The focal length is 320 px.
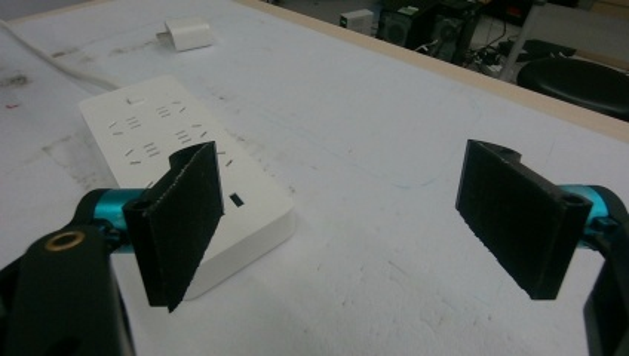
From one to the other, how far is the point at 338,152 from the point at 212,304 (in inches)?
6.39

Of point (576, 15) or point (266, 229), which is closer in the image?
point (266, 229)

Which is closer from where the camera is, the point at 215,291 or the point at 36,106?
the point at 215,291

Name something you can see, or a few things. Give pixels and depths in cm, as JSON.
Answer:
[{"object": "strip", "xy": [186, 156], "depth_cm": 9.6}]

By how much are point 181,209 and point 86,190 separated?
0.221 m

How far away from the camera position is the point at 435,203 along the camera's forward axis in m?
0.252

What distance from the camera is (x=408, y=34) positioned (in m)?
1.462

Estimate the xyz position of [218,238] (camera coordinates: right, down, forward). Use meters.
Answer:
(-0.056, 0.036, 0.191)

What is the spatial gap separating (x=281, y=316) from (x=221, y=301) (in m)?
0.037

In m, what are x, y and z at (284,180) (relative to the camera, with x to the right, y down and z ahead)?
(-0.025, 0.002, 0.265)

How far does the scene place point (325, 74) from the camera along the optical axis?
0.385m

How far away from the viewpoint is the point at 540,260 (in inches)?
3.01

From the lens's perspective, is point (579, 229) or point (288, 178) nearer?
point (579, 229)

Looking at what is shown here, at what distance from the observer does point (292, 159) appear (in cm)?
28.2

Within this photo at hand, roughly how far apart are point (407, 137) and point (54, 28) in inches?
20.14

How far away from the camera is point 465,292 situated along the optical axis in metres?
0.203

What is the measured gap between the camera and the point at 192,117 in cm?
27.1

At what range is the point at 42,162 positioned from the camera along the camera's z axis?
0.272m
